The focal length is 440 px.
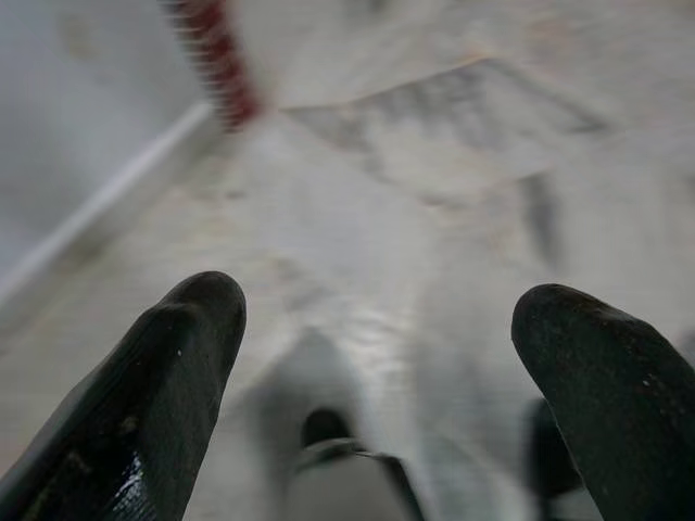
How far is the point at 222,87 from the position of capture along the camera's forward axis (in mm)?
658

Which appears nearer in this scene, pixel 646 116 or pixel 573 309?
pixel 573 309

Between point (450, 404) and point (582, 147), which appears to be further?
point (582, 147)

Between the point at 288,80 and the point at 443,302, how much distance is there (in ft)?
1.636

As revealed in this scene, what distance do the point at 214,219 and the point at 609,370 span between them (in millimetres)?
753

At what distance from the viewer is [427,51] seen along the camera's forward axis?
2.766ft

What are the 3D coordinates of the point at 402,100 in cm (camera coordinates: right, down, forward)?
(9.5, -29.6, 81.9)

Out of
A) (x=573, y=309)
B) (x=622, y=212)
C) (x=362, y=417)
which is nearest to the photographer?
(x=573, y=309)

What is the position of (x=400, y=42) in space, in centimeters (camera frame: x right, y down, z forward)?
(9.4, -41.8, 84.7)

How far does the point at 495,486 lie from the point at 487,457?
0.039m

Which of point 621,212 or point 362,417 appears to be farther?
point 621,212

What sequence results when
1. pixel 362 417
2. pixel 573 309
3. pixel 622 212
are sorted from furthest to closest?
1. pixel 622 212
2. pixel 362 417
3. pixel 573 309

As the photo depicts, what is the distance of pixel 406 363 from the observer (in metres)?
0.659

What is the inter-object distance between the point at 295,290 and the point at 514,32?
65.8 centimetres

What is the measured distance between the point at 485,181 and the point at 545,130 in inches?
6.30

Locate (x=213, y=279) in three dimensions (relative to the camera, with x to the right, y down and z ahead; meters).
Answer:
(-0.029, 0.004, 0.094)

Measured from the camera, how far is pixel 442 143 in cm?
80.1

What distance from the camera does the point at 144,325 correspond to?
0.230 ft

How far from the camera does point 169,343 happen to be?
0.066 metres

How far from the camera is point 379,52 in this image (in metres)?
0.842

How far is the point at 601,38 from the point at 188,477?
1053 millimetres

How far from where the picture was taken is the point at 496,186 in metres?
0.789

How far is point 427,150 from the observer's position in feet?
2.614
